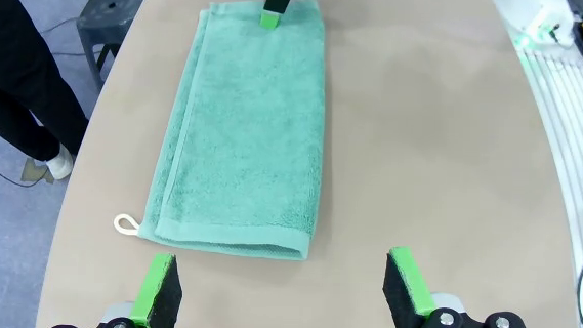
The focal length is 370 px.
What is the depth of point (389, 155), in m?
0.401
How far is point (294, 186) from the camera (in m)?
0.382
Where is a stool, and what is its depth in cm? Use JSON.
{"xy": [110, 13], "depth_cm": 121.5}
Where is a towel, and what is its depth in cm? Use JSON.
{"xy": [253, 132], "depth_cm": 41.1}
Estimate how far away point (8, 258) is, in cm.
118.2
